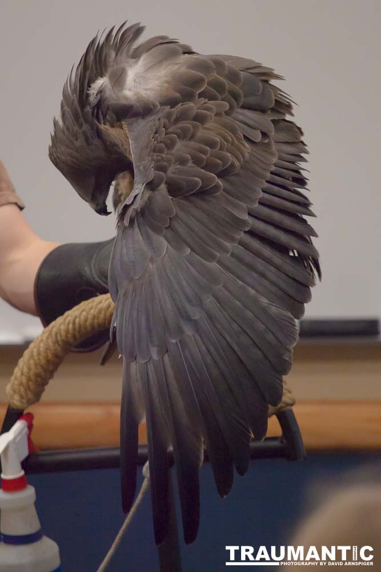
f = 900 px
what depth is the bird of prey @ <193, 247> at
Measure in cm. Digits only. 77.7
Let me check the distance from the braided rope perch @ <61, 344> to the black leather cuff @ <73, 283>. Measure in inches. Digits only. 4.7
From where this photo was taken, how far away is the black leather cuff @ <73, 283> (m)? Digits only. 1.030
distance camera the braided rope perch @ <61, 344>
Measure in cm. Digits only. 92.8
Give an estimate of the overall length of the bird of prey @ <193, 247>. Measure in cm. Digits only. 43.5
